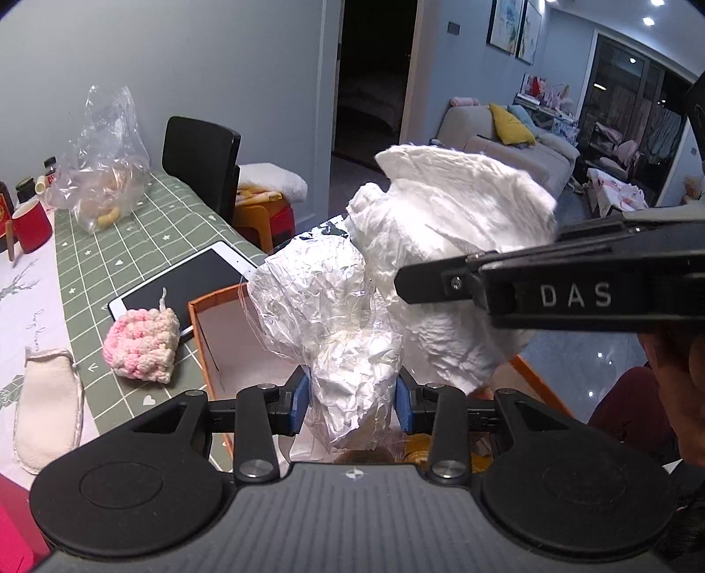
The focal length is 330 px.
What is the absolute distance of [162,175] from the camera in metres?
0.69

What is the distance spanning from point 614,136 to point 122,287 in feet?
17.12

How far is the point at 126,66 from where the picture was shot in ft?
1.93

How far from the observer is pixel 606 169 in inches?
115.12

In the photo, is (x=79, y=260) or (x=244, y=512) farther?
(x=79, y=260)

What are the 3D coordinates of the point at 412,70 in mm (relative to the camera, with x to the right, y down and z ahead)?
(400, -1534, 1855)

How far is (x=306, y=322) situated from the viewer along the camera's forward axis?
5.81 inches

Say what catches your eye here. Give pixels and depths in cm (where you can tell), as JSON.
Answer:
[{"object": "black chair", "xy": [201, 154], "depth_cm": 61.8}, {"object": "green checked tablecloth", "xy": [132, 229], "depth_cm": 51.2}, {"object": "grey sofa", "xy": [506, 158]}, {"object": "red mug", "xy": [31, 225]}]

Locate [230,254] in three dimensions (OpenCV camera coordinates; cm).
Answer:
(-18.4, -5.9, 46.2)

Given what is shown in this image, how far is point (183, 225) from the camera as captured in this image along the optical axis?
0.52m

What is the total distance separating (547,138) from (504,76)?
2.546 ft

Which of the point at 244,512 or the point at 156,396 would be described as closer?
the point at 244,512

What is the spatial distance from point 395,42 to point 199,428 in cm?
323.0

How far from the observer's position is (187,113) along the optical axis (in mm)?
848

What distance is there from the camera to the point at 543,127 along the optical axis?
3049mm

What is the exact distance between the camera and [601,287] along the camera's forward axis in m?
0.06

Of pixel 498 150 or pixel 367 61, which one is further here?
pixel 367 61

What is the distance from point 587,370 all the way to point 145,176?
1.79m
